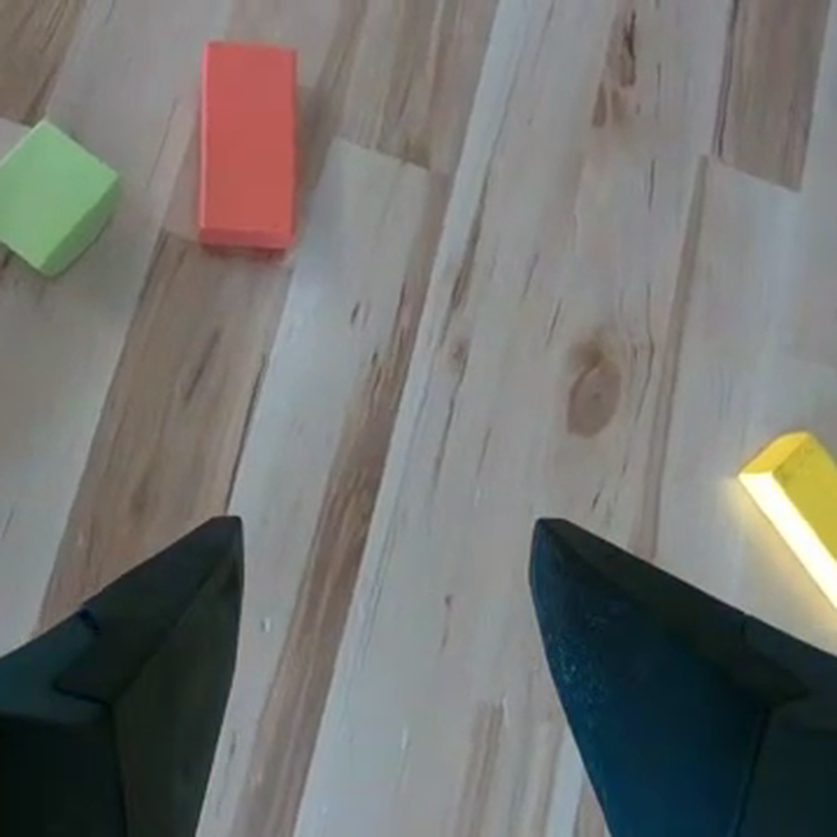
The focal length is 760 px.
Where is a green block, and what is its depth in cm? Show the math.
Pixel: (43, 201)
Endpoints: (9, 249), (85, 149)
Size in the image = √((85 − 9)² + (249 − 149)²) = 126 px
Physical size ≈ 3.6 cm
Depth = focal length × physical size ÷ size in the image = 760 × 3.6 ÷ 126 = 21.7 cm
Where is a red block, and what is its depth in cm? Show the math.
Pixel: (245, 196)
Endpoints: (200, 144), (295, 147)
Size in the image = √((295 − 200)² + (147 − 144)²) = 95 px
Physical size ≈ 2.9 cm
Depth = focal length × physical size ÷ size in the image = 760 × 2.9 ÷ 95 = 23.2 cm
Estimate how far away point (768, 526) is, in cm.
26.6
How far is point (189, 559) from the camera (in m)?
0.089
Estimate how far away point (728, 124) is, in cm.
28.5
